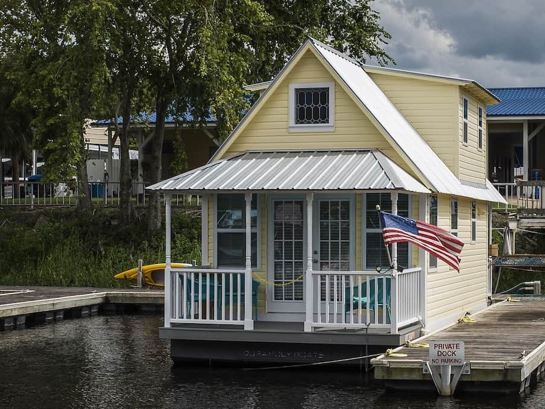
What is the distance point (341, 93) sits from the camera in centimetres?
1832

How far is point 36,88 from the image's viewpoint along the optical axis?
3037cm

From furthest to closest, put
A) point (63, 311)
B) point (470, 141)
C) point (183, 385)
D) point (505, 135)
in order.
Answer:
1. point (505, 135)
2. point (63, 311)
3. point (470, 141)
4. point (183, 385)

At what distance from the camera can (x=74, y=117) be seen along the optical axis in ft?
94.1

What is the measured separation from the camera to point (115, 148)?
5809 centimetres

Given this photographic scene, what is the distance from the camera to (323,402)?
14.6 m

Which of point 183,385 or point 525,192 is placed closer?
point 183,385

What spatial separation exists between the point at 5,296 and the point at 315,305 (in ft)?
39.6

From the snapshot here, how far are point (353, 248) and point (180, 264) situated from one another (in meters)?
8.43

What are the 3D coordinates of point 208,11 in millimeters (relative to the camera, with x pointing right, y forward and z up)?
(-1913, 29519, 5818)

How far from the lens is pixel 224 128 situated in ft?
97.4

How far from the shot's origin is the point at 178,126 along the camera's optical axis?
33.3 metres

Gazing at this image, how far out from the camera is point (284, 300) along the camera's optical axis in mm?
18190

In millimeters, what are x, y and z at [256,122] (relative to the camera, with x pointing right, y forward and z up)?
(-312, 18905, 1577)

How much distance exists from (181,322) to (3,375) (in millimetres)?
3195

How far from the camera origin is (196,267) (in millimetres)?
17772

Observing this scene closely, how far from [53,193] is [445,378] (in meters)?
28.6

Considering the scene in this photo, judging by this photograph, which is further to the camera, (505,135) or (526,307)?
(505,135)

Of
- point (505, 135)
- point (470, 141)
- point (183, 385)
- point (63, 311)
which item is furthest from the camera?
point (505, 135)

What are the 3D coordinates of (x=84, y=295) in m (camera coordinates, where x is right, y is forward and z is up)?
(-5.15, 26.89, -2.51)

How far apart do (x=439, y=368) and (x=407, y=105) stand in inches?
297

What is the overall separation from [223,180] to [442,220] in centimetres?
487

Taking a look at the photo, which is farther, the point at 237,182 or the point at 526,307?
the point at 526,307
